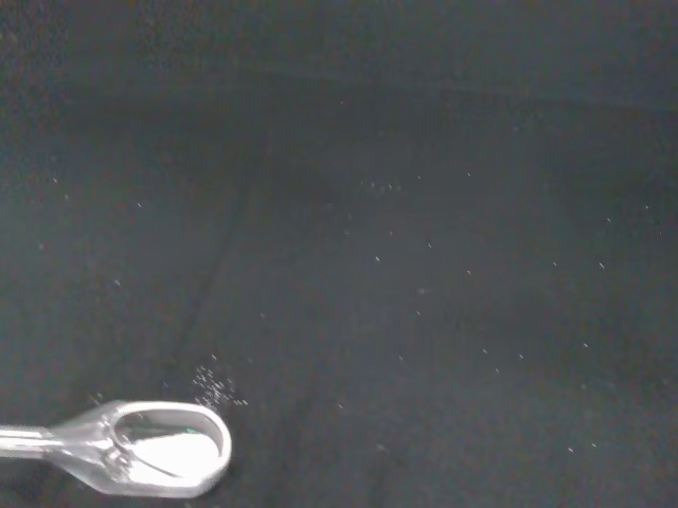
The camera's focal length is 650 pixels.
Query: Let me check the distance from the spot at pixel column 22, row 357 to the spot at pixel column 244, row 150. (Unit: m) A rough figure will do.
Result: Best guess: 0.21 meters.
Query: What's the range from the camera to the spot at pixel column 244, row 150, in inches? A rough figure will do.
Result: The camera is 18 inches from the spot at pixel column 244, row 150.
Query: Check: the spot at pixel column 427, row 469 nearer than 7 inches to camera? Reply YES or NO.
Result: NO.
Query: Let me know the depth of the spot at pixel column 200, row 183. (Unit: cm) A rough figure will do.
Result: 42 centimeters or so.
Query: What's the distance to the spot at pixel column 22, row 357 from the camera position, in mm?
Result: 312 millimeters from the camera.
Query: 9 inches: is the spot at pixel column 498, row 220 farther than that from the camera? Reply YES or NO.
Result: YES.
